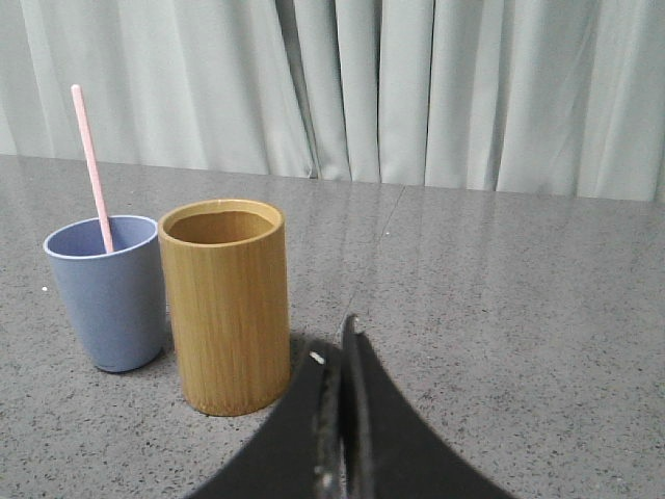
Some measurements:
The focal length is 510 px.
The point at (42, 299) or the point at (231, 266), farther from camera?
the point at (42, 299)
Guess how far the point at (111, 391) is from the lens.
0.379 metres
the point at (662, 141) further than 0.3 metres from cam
yes
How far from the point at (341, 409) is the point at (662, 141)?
0.773 metres
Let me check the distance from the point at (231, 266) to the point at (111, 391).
0.154 metres
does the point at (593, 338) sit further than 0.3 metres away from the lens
yes
